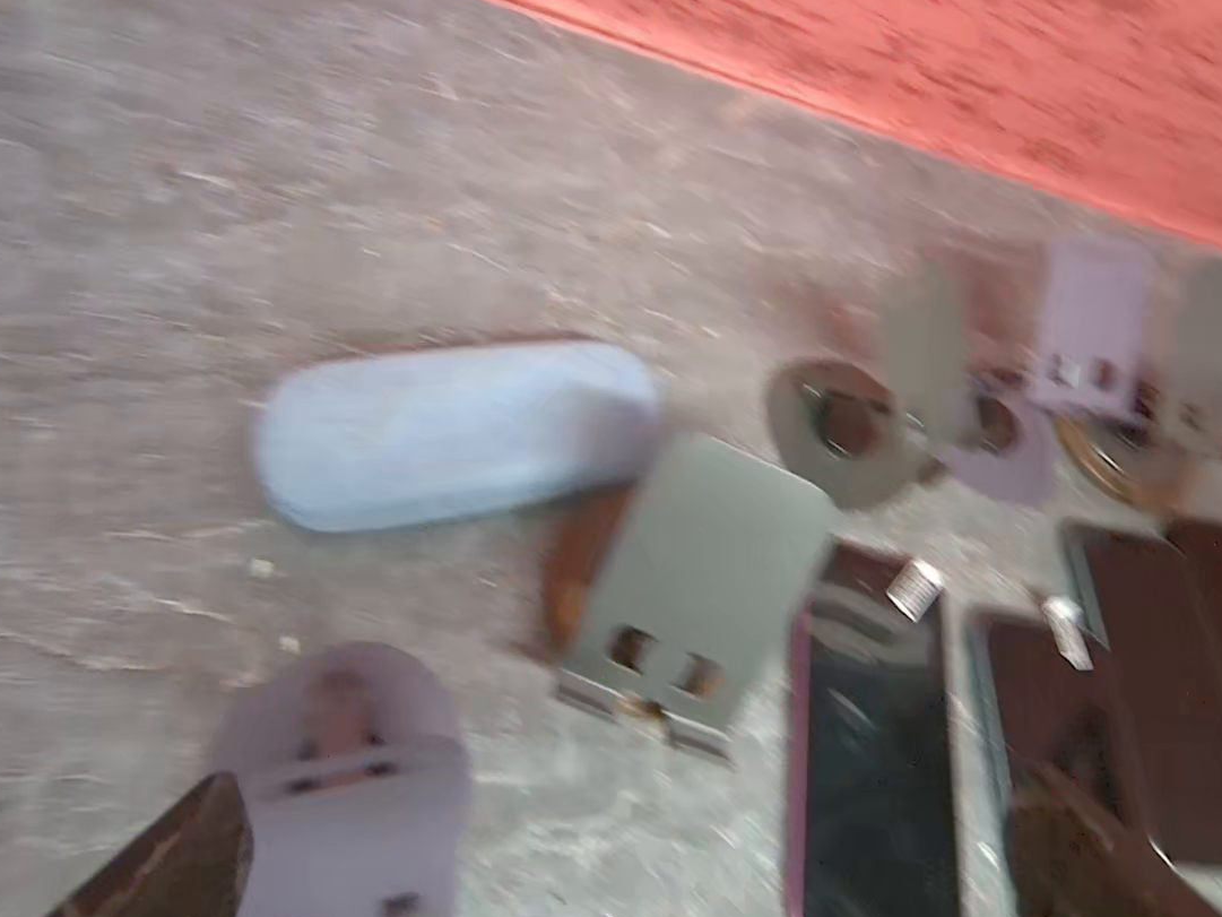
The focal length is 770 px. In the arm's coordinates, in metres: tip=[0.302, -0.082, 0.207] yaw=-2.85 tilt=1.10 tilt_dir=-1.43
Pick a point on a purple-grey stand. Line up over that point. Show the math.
Purple-grey stand: pixel (345, 909)
Spot straight below the gripper: (459, 893)
Offset right in the picture ≈ -0.032 m
Offset up in the picture ≈ -0.004 m
Picture right, in the arm's axes = (cos(yaw), sin(yaw)) = (cos(-2.85), sin(-2.85)) = (-0.958, -0.287)
Picture up, in the arm's axes = (-sin(yaw), cos(yaw)) = (0.287, -0.958)
Move = offset right * picture right + offset up * picture up = -0.032 * (-0.958, -0.287) + (-0.004) * (0.287, -0.958) = (0.030, 0.013) m
Target = tip + move = (0.302, -0.082) + (0.030, 0.013) = (0.332, -0.069) m
Length of the move = sqrt(0.030^2 + 0.013^2) = 0.033 m
Lined up before the move (within 0.02 m)? 0.033 >= 0.02, so no
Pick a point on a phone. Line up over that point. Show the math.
Phone: pixel (873, 820)
Spot straight below the gripper: (459, 893)
Offset right in the picture ≈ 0.162 m
Offset up in the picture ≈ 0.025 m
Picture right, in the arm's axes = (cos(yaw), sin(yaw)) = (cos(-2.85), sin(-2.85)) = (-0.958, -0.287)
Picture up, in the arm's axes = (-sin(yaw), cos(yaw)) = (0.287, -0.958)
Move = offset right * picture right + offset up * picture up = 0.162 * (-0.958, -0.287) + 0.025 * (0.287, -0.958) = (-0.148, -0.070) m
Target = tip + move = (0.302, -0.082) + (-0.148, -0.070) = (0.154, -0.152) m
Length of the move = sqrt((-0.148)^2 + (-0.070)^2) = 0.164 m
Lined up before the move (within 0.02 m)? 0.164 >= 0.02, so no
